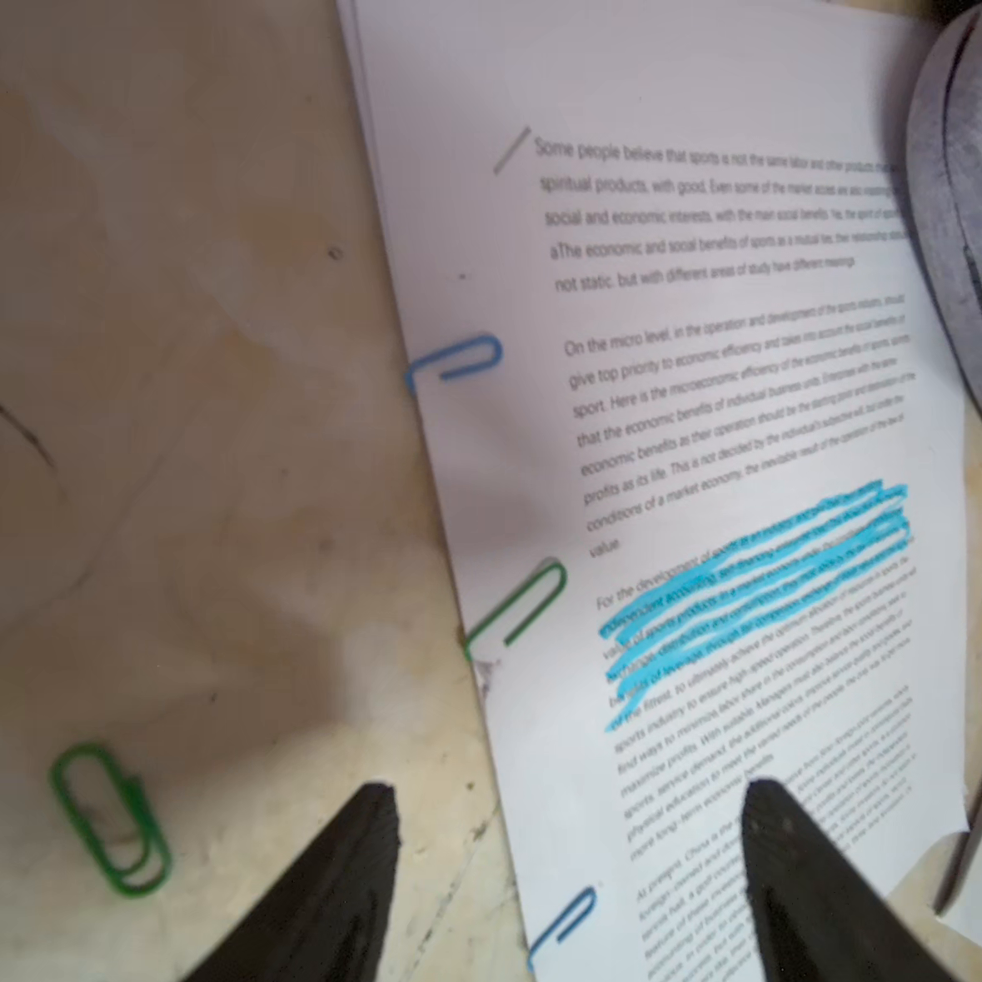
Which horizontal side of the green paperclip near (x=127, y=785) does the robot's hand occupy in the photo?
1) right
2) left
1) right
Where the green paperclip near (x=127, y=785) is the reference, is the blue paperclip near (x=466, y=345) right or left of it in the photo?
1) left
2) right
2) right
Say the robot moves its gripper 2.5 centimeters forward in the direction it's pointing. Would the fingertips end up short of where they'd be level with the blue paperclip near (x=466, y=345)?
1) No
2) Yes
2) Yes
Considering only the vertical axis of the image, is the green paperclip near (x=127, y=785) down or up from the blue paperclip near (x=466, y=345)?
1) up
2) down
2) down
